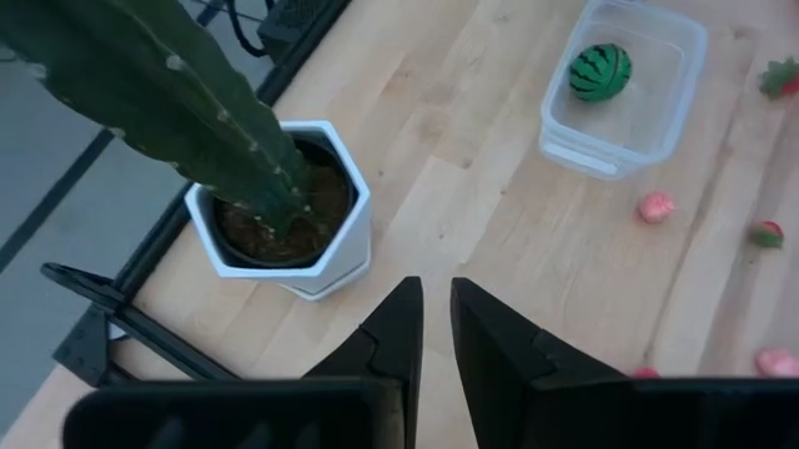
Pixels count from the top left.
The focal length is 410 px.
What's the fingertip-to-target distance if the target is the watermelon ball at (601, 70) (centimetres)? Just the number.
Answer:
42.8
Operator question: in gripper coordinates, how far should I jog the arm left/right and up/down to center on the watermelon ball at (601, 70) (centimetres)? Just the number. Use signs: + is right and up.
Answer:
20.3, 6.8
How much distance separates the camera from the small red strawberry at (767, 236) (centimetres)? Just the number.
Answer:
39.1
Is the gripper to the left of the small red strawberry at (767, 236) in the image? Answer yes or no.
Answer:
yes
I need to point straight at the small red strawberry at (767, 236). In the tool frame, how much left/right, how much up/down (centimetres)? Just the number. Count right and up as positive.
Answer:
34.6, -8.5
